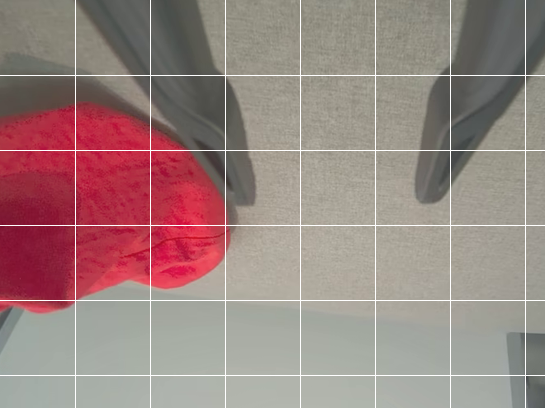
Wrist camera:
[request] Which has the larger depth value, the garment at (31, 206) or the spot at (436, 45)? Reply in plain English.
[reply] The garment at (31, 206), I'd say.
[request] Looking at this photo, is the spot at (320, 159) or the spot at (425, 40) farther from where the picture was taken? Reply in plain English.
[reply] Looks like the spot at (320, 159).
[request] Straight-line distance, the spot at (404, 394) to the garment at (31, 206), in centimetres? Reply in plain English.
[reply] They're about 67.5 cm apart.
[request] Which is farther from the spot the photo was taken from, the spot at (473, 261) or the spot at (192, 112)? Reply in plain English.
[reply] The spot at (473, 261) lies farther out.
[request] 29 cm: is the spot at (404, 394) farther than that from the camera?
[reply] Yes.
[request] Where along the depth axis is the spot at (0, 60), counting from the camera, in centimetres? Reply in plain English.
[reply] The spot at (0, 60) sits about 25.2 cm away.
